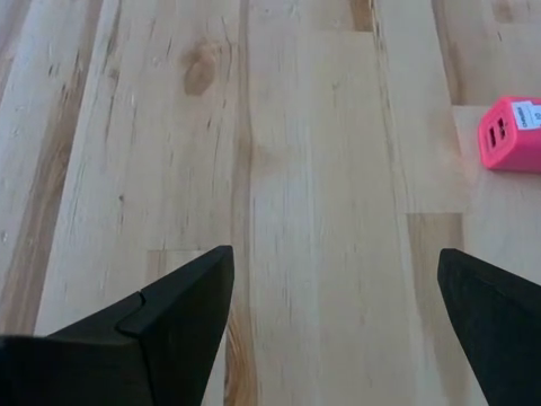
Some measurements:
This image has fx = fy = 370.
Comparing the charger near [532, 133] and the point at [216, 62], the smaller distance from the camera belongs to the charger near [532, 133].
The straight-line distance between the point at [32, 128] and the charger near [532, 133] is 27.0 cm.
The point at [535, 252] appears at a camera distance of 18.4 cm.
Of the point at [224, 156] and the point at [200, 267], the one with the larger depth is the point at [224, 156].
